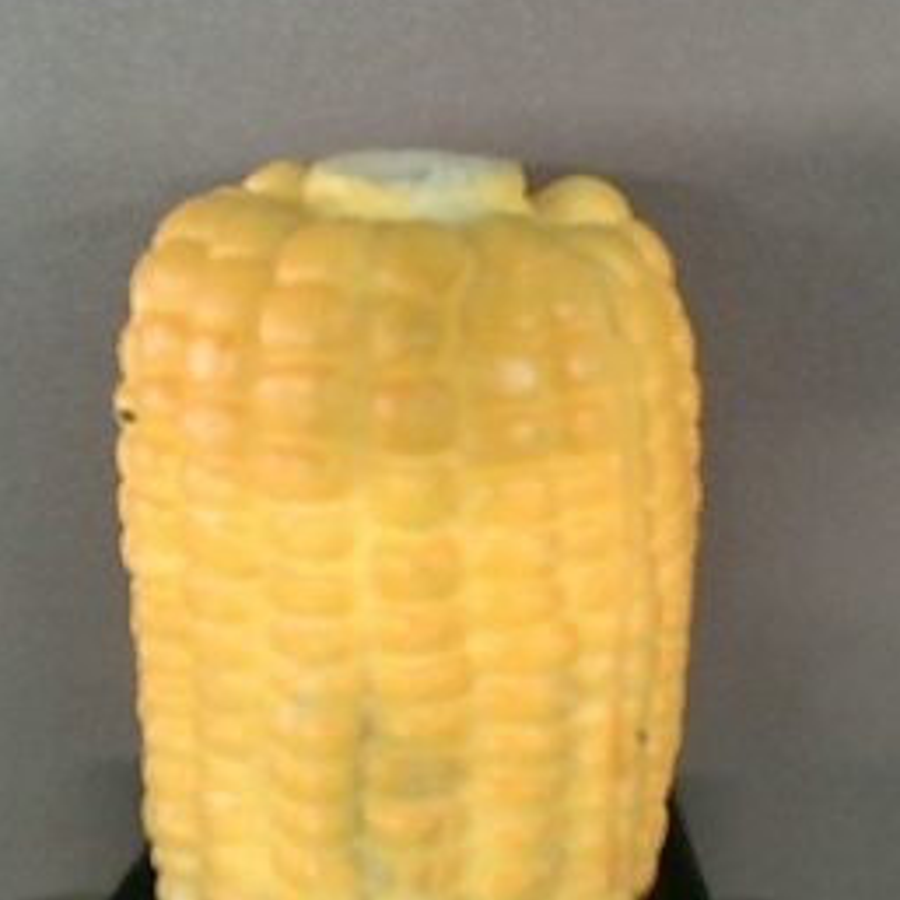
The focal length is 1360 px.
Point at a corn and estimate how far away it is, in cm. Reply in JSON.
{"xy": [407, 393], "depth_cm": 10.5}
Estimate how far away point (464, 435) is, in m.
0.105
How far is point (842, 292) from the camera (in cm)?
14.1
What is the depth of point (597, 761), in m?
0.114
